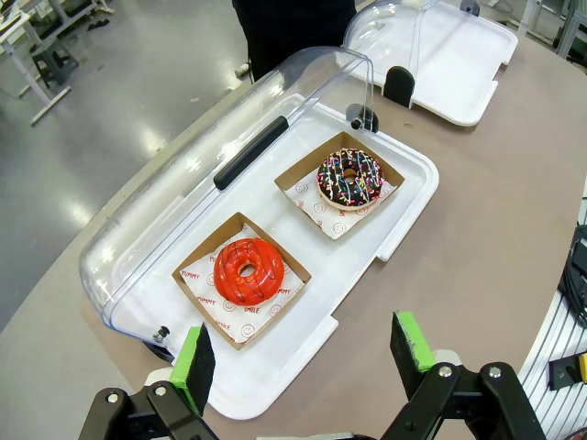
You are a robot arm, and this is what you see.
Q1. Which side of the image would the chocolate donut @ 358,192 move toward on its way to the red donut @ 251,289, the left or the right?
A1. left

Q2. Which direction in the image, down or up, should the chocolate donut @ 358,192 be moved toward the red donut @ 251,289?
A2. down

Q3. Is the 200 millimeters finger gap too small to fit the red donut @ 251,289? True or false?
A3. false

